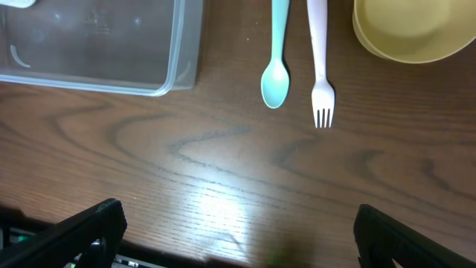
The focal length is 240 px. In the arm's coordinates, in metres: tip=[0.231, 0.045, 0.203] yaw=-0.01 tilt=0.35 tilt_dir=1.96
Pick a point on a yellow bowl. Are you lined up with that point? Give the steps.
Yellow bowl: at (412, 30)
Spot straight below the gripper: (261, 143)
Offset right in the image ~ 0.164 m
Offset up in the image ~ 0.131 m
Image right, in the arm's axes = (cos(yaw), sin(yaw)) = (cos(-0.01), sin(-0.01)) = (1.000, -0.010)
Image up, in the arm's axes = (-sin(yaw), cos(yaw)) = (0.010, 1.000)
Move = offset right * image right + offset up * image up = 0.164 * (1.000, -0.010) + 0.131 * (0.010, 1.000) = (0.165, 0.129) m
Goal = tip + move = (0.231, 0.045) + (0.165, 0.129) = (0.396, 0.174) m
Distance to move = sqrt(0.165**2 + 0.129**2) = 0.209 m
Lined up (within 0.02 m)? 0.209 >= 0.02, so no
